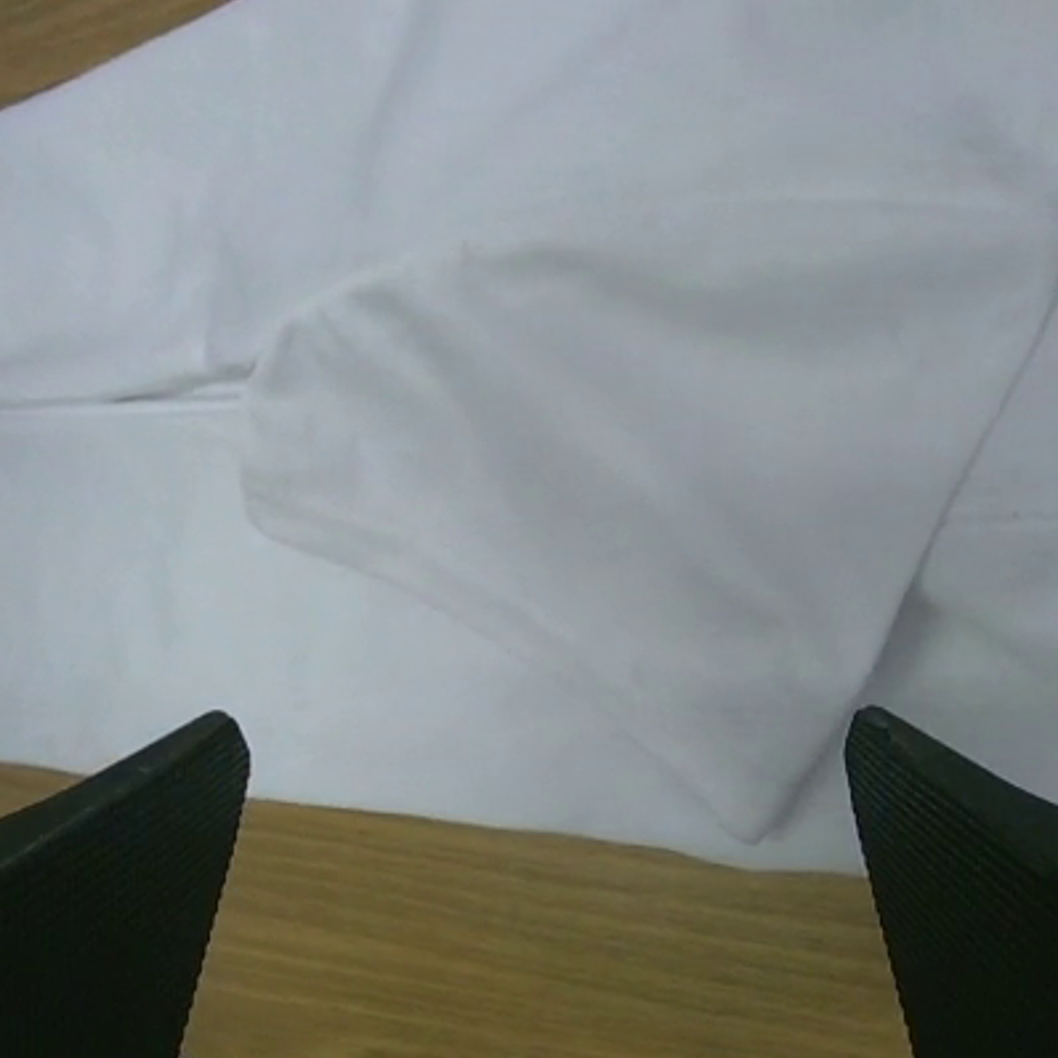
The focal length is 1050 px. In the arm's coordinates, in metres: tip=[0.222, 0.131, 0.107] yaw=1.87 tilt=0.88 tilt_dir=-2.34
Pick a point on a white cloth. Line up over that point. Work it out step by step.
White cloth: at (535, 378)
Spot straight below the gripper: (771, 632)
Offset right in the picture ≈ -0.059 m
Offset up in the picture ≈ 0.058 m
Picture right, in the arm's axes = (cos(yaw), sin(yaw)) = (cos(1.87), sin(1.87)) = (-0.295, 0.956)
Picture up, in the arm's axes = (-sin(yaw), cos(yaw)) = (-0.956, -0.295)
Move = offset right · picture right + offset up · picture up = -0.059 · (-0.295, 0.956) + 0.058 · (-0.956, -0.295) = (-0.038, -0.074) m
Target = tip + move = (0.222, 0.131) + (-0.038, -0.074) = (0.184, 0.057) m
Length of the move = √((-0.038)² + (-0.074)²) = 0.083 m
Lined up to begin with (within 0.02 m)? 0.083 ≥ 0.02, so no
